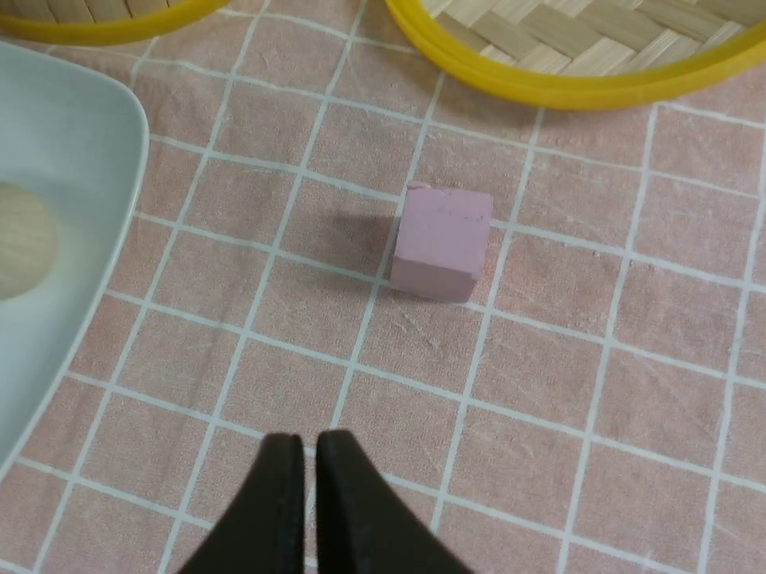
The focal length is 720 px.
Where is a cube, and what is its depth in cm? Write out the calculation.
Location: (440, 256)
Opposite edges: (431, 298), (452, 189)
Apparent span = sqrt((452 - 431)**2 + (298 - 189)**2) = 111 px
True span ~ 4.6 cm
Depth = focal length * true span / apparent span = 720 * 4.6 / 111 = 29.8 cm
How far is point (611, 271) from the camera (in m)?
0.306
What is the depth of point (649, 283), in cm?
30.2
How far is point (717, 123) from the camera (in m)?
0.323
